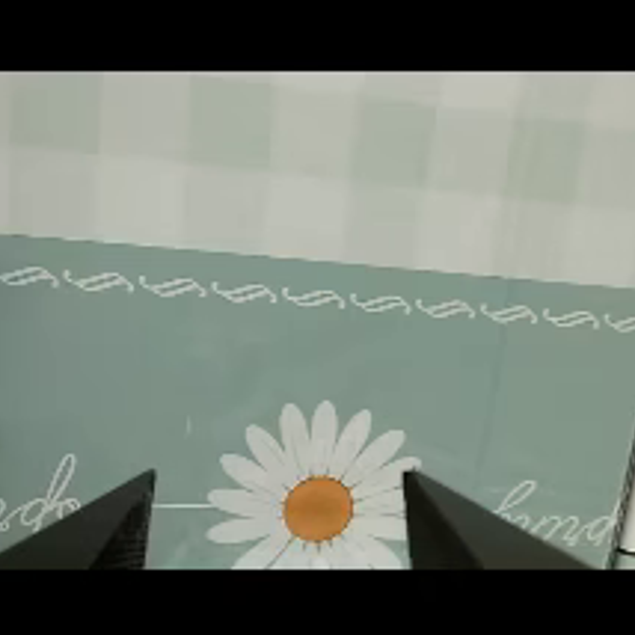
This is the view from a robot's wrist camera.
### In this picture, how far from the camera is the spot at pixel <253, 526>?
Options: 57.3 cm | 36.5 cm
36.5 cm

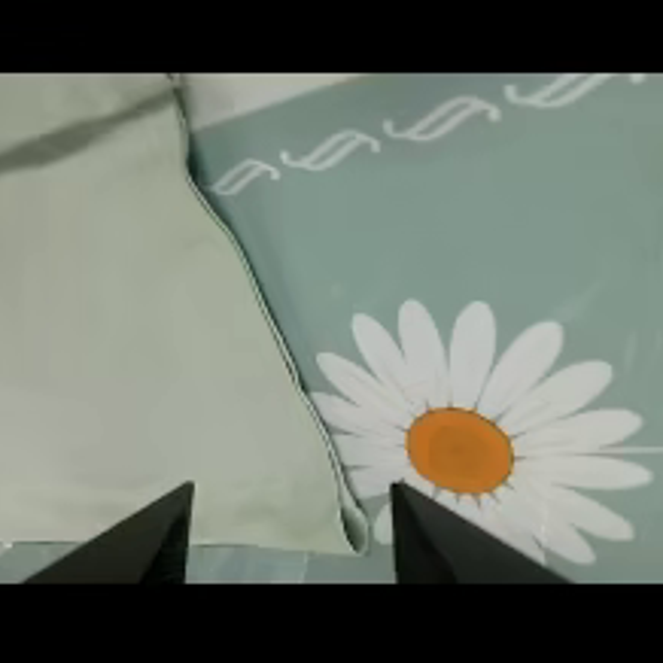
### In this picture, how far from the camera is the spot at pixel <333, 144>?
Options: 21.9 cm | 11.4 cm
21.9 cm

